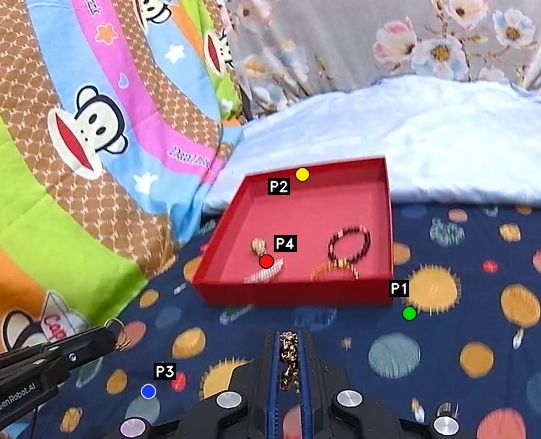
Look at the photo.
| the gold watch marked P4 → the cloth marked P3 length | 0.23m |
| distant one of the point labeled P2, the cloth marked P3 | the point labeled P2 |
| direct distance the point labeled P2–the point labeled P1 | 0.30m |
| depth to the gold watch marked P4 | 0.42m |
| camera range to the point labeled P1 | 0.29m |
